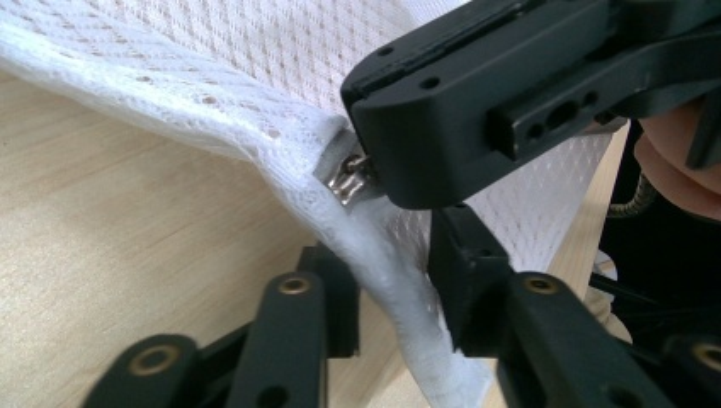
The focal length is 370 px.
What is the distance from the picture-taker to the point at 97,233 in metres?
0.10

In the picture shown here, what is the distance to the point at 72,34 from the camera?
3.38 inches

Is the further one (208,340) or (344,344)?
(208,340)

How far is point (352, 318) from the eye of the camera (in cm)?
8.0

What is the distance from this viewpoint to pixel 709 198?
0.358ft

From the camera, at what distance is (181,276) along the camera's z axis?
0.348 ft

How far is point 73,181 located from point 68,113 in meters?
0.02

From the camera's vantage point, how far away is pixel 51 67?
7.9 centimetres

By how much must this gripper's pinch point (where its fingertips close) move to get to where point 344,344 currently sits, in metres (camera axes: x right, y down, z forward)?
(-0.013, 0.023, -0.034)

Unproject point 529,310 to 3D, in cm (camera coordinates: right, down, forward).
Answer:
(2.8, 1.8, 6.1)

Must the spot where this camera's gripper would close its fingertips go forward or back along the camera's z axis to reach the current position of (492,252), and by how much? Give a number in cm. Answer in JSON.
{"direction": "back", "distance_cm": 3.9}

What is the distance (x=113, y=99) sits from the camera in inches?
3.30

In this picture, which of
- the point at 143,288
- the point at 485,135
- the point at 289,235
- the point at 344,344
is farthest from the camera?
the point at 289,235

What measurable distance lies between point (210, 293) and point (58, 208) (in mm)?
44

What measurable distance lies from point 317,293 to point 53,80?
0.246 feet

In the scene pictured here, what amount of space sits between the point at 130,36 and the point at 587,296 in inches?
12.34

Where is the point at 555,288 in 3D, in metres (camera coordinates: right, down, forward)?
(0.037, 0.016, 0.069)

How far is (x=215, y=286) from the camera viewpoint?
11.1 centimetres

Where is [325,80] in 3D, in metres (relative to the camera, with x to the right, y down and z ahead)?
(-0.014, -0.050, 0.148)

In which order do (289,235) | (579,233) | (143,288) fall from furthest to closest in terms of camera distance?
(579,233) → (289,235) → (143,288)

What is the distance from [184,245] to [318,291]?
0.06 meters

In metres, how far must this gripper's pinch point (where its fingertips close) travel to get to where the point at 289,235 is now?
0.04

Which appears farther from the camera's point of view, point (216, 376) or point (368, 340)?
point (368, 340)

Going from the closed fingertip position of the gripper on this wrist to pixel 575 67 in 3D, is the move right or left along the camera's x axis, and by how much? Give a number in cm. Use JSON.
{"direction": "right", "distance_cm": 2.2}

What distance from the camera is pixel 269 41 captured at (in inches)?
5.43

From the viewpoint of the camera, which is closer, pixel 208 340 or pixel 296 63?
pixel 208 340

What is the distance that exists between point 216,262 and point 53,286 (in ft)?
0.13
